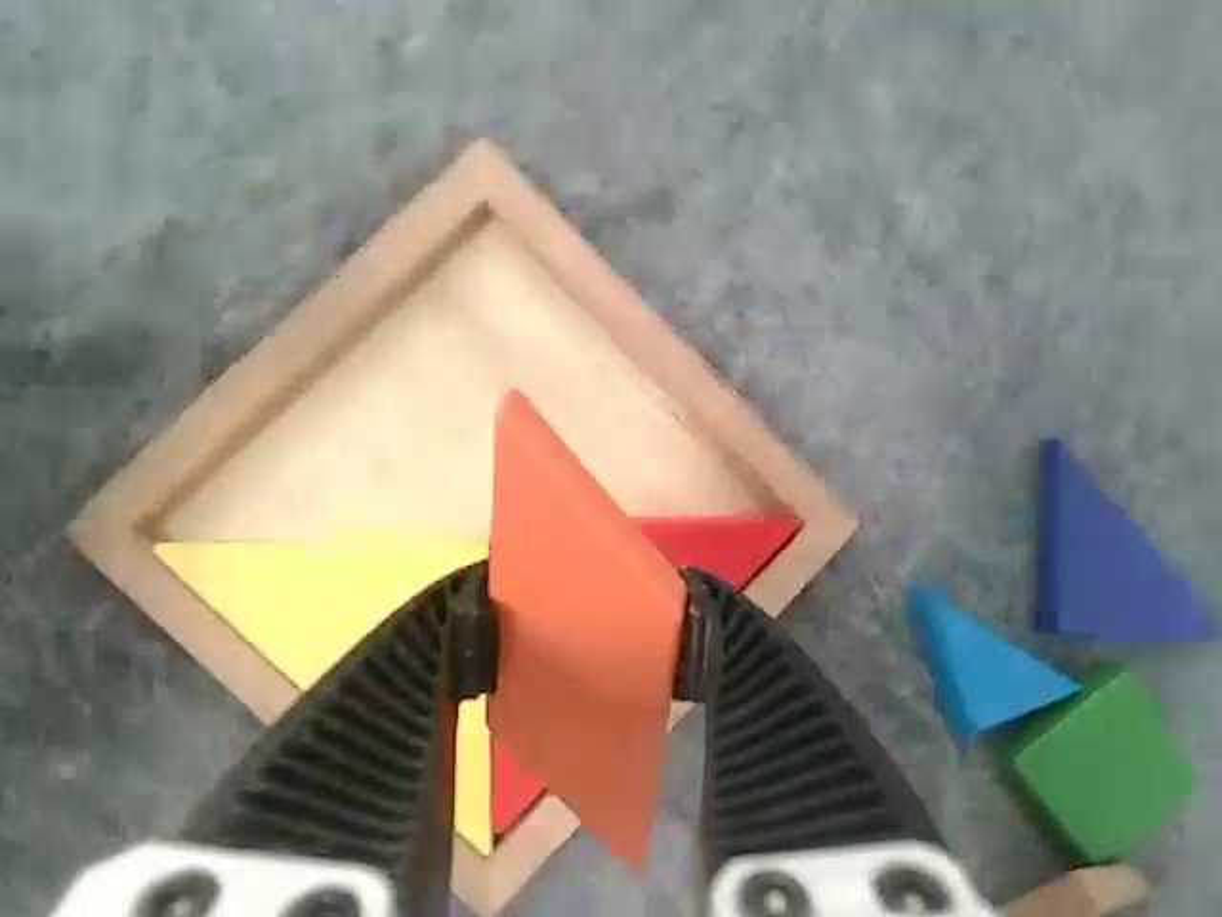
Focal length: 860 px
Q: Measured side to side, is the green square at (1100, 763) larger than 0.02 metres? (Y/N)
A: Y
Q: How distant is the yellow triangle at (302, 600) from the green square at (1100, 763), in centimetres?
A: Straight line: 18.6 centimetres.
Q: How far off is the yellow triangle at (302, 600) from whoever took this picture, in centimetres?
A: It's 18.3 centimetres away.
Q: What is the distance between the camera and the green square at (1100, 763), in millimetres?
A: That's 204 millimetres.
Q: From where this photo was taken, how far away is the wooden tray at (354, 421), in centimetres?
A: 18.9 centimetres, roughly.
